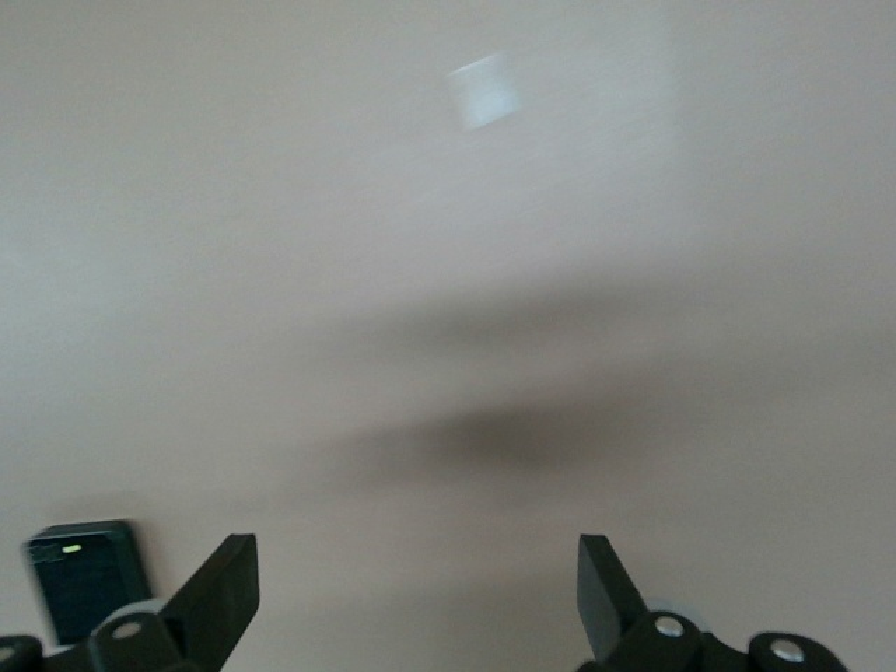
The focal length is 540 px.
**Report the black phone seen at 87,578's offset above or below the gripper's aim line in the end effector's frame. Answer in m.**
You'd move 0.114 m down.

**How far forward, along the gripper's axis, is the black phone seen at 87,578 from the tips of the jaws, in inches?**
About 7.4 in, forward only.

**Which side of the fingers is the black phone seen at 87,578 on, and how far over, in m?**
0.236 m left, approximately.

